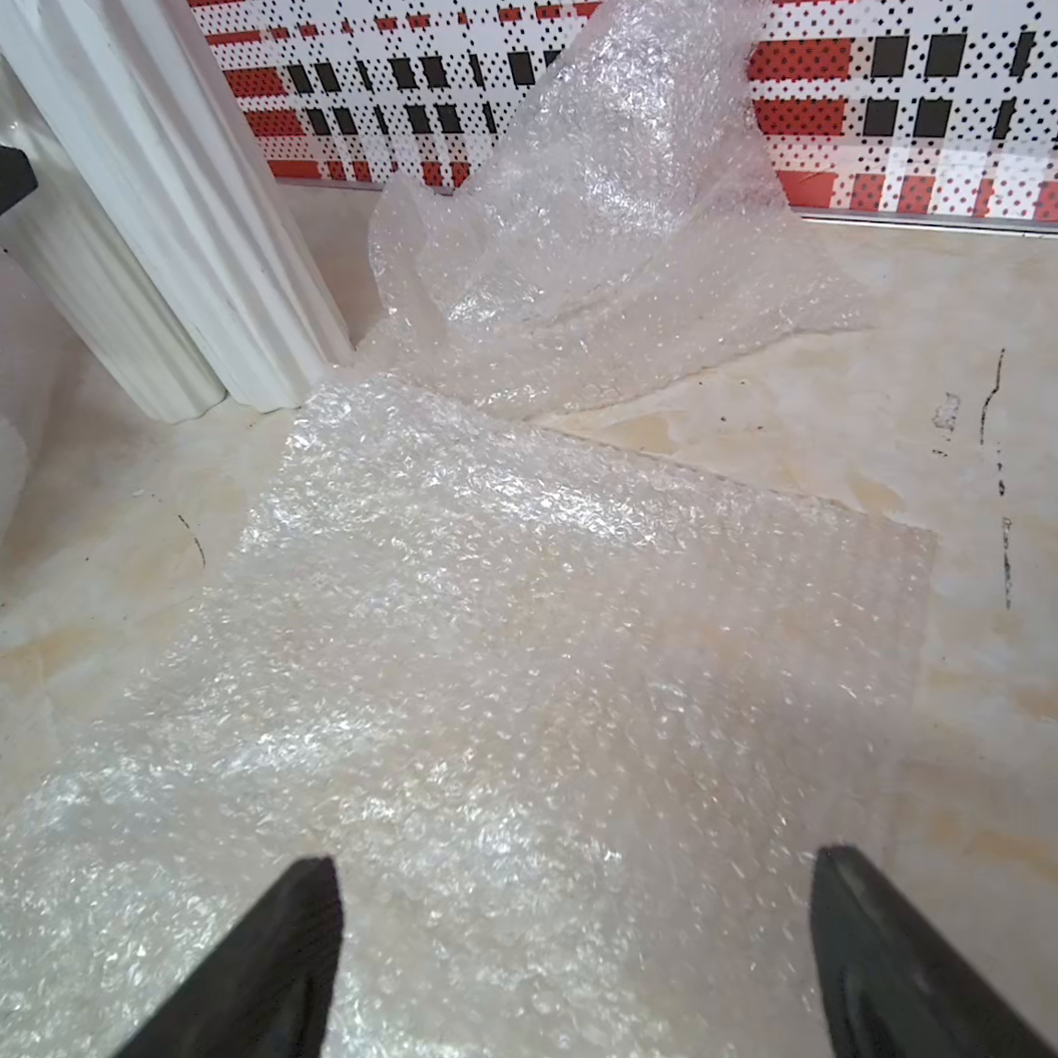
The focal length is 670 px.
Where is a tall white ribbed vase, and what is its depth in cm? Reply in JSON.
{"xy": [102, 43], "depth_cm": 27.7}
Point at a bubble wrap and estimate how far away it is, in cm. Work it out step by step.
Pixel: (616, 255)
Edge pixels: (372, 221), (764, 144)
Span in the image = √((764 - 372)² + (221 - 144)²) = 399 px
Real span ≈ 25.8 cm
Distance from the camera = focal length × real span / span in the image = 670 × 25.8 / 399 = 43.3 cm
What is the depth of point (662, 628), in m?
0.282
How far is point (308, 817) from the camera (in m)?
0.261
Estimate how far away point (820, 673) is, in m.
0.259
